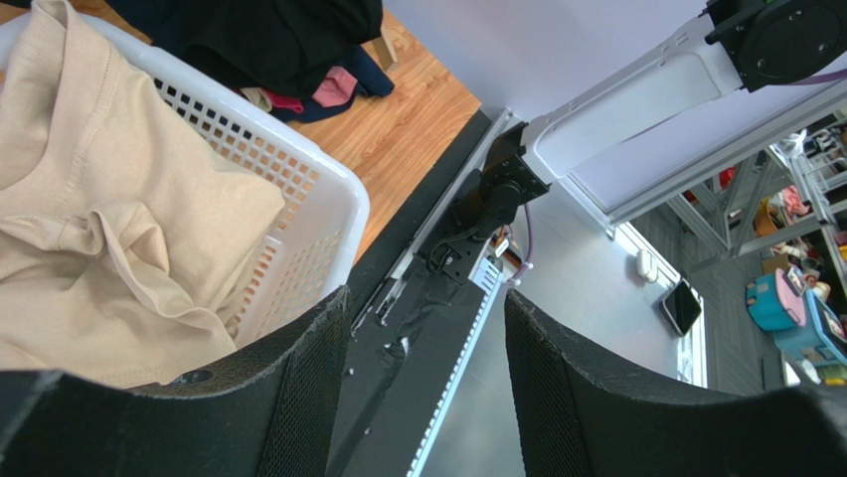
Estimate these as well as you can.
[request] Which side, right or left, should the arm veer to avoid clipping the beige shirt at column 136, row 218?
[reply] right
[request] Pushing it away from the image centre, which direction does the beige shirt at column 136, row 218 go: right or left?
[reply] left
